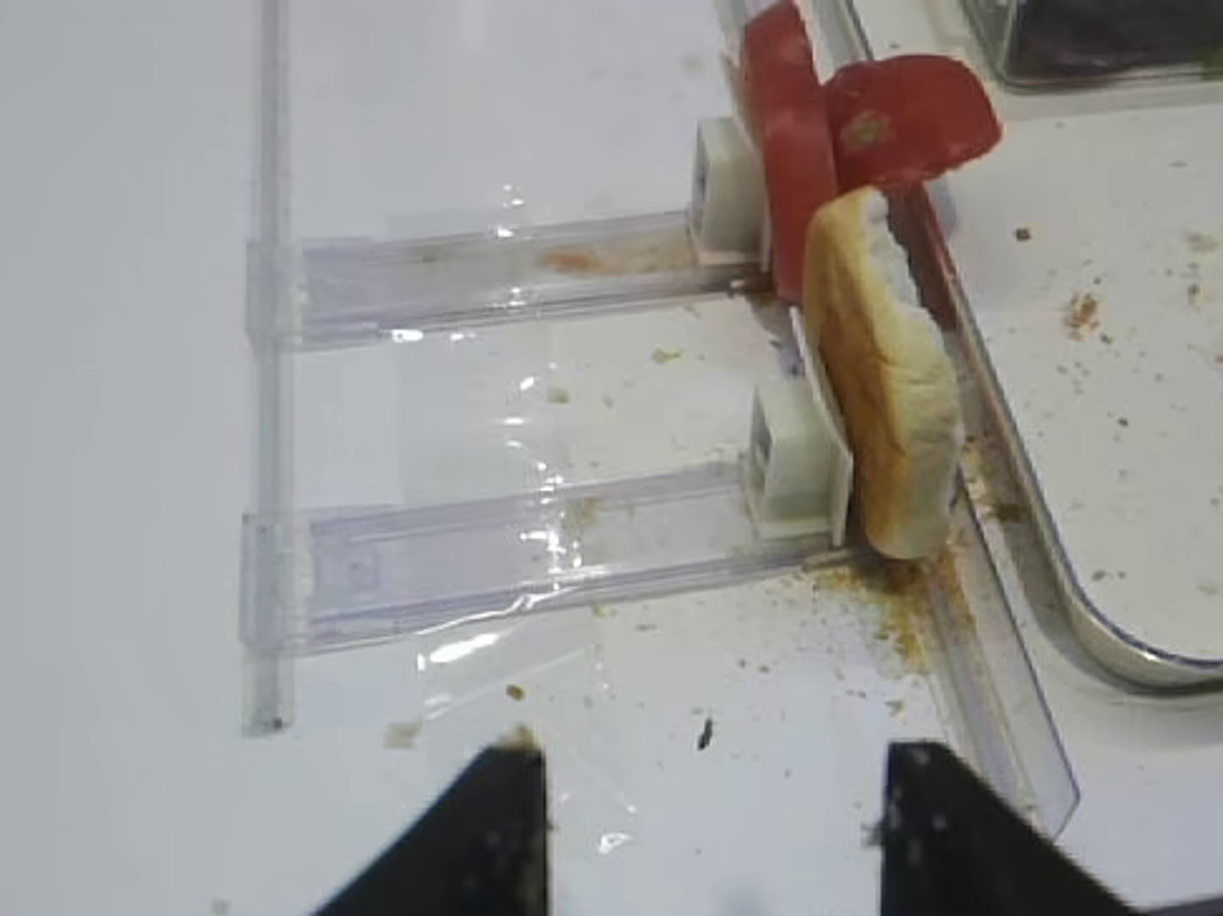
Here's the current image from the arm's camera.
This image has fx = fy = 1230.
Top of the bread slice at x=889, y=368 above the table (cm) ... 8.4
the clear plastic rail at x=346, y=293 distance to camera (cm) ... 37.5
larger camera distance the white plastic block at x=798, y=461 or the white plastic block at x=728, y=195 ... white plastic block at x=728, y=195
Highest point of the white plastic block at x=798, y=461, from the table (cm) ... 4.7
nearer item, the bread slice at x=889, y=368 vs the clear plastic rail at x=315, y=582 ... bread slice
